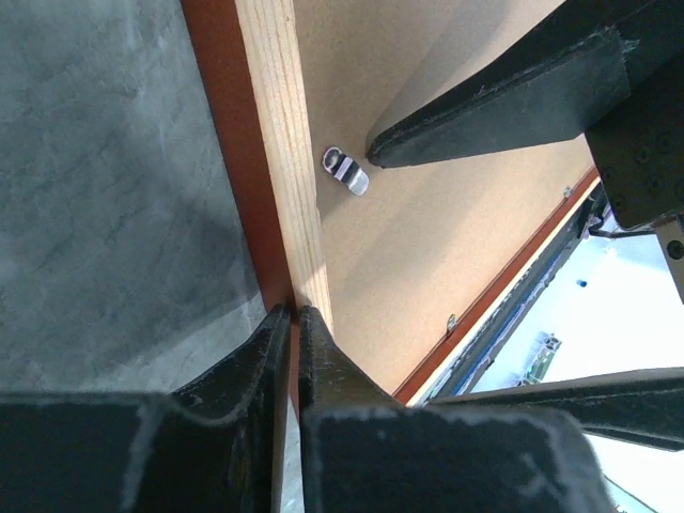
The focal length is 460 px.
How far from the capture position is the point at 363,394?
78 millimetres

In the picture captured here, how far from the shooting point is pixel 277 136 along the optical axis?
0.336 ft

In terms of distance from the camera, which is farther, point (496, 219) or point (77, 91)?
point (496, 219)

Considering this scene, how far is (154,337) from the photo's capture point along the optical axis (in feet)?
0.42

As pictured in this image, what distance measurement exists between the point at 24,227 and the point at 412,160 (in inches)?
4.27

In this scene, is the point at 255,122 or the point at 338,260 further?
the point at 338,260

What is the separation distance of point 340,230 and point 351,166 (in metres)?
0.03

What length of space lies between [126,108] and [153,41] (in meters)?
0.01

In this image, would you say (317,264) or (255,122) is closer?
(255,122)

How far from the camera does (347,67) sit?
0.425 feet

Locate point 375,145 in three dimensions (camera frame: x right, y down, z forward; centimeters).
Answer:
(1.0, -3.5, 14.5)

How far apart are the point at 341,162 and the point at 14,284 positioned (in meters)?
0.09

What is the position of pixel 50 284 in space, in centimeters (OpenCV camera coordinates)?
(-6.4, 0.6, 9.7)

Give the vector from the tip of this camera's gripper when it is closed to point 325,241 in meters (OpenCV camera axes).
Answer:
(0.009, -0.024, 0.011)

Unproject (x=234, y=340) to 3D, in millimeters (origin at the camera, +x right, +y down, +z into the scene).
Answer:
(-37, 29, 157)

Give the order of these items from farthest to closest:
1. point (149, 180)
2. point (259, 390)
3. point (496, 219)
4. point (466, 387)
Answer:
point (466, 387), point (496, 219), point (149, 180), point (259, 390)

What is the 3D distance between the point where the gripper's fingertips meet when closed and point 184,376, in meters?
0.04

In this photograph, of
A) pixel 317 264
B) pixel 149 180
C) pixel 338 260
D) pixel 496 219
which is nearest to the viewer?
pixel 149 180

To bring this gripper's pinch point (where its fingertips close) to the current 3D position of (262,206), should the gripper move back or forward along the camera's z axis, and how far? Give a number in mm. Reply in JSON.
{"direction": "back", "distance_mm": 30}

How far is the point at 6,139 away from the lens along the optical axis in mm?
78

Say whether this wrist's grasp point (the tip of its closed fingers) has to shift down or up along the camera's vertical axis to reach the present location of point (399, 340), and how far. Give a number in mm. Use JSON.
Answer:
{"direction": "down", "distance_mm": 28}

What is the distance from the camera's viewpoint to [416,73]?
0.15 meters

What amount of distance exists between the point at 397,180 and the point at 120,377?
0.12m

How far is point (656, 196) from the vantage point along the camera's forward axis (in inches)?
5.69

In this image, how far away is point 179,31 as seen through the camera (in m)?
0.09

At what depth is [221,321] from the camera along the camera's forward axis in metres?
0.15
